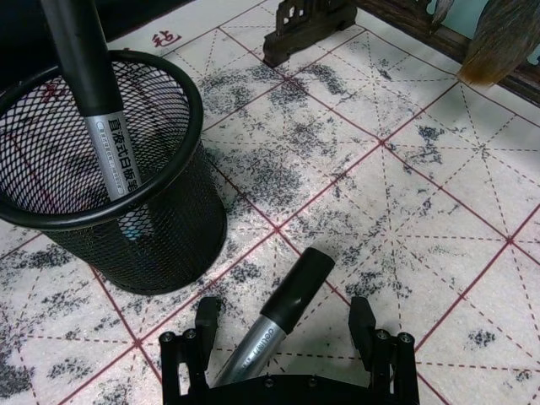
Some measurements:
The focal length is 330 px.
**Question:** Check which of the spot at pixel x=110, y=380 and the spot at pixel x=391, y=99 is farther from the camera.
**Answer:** spot at pixel x=391, y=99

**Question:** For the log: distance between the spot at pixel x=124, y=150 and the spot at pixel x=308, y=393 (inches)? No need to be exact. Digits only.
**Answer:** 4

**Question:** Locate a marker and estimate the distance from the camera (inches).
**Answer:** x=283, y=304, 7 inches

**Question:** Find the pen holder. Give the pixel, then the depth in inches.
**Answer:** x=159, y=245, 6 inches

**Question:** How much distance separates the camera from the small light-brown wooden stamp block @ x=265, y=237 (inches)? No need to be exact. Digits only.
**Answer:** small light-brown wooden stamp block not visible

